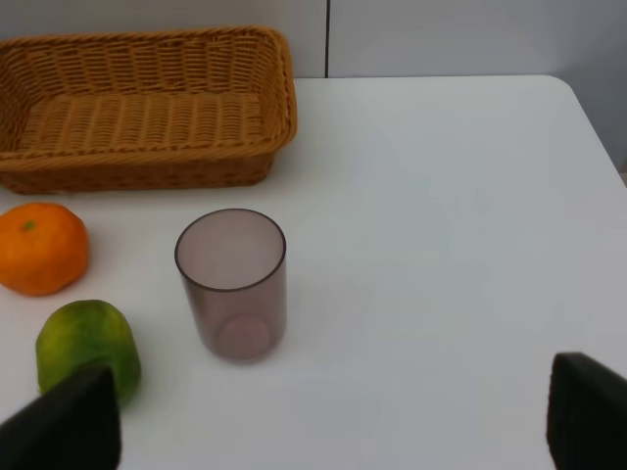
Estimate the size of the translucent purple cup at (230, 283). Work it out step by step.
True span ≈ 10.6 cm
Edges: (230, 209), (230, 358)
Apparent span = 358 - 209 = 149 px
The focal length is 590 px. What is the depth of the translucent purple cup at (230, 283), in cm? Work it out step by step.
Distance from the camera = focal length * true span / apparent span = 590 * 10.6 / 149 = 42.0 cm
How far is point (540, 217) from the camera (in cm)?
53.2
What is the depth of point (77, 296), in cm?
46.6
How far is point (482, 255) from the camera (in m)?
0.500
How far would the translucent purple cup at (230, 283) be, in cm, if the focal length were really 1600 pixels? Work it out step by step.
Distance from the camera = focal length * true span / apparent span = 1600 * 10.6 / 149 = 113.8 cm
